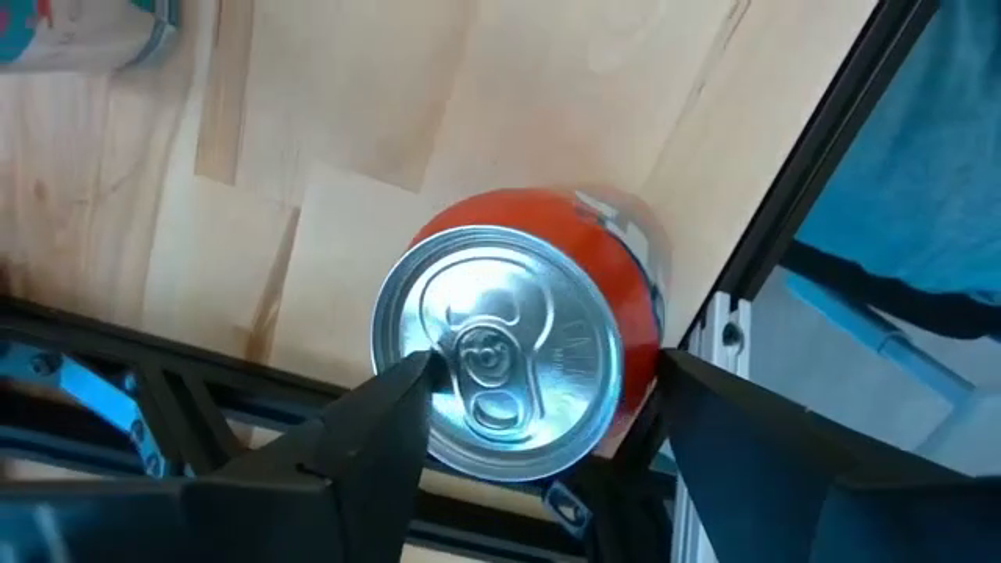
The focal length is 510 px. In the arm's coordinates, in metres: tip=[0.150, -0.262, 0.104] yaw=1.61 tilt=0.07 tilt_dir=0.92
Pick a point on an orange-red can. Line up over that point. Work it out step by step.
Orange-red can: pixel (516, 360)
Spot straight below the gripper: (550, 374)
Gap right in the image ≈ -0.008 m
Gap up in the image ≈ 0.007 m
Image right, in the arm's axes = (cos(yaw), sin(yaw)) = (cos(1.61), sin(1.61)) = (-0.039, 0.999)
Image up, in the arm's axes = (-sin(yaw), cos(yaw)) = (-0.999, -0.039)
Move = gap right · image right + gap up · image up = -0.008 · (-0.039, 0.999) + 0.007 · (-0.999, -0.039) = (-0.007, -0.008) m
New position = tip + move = (0.150, -0.262) + (-0.007, -0.008) = (0.143, -0.270) m
Length of the move = √((-0.007)² + (-0.008)²) = 0.011 m
Lined up before the move (within 0.02 m)? 0.011 < 0.02, so yes
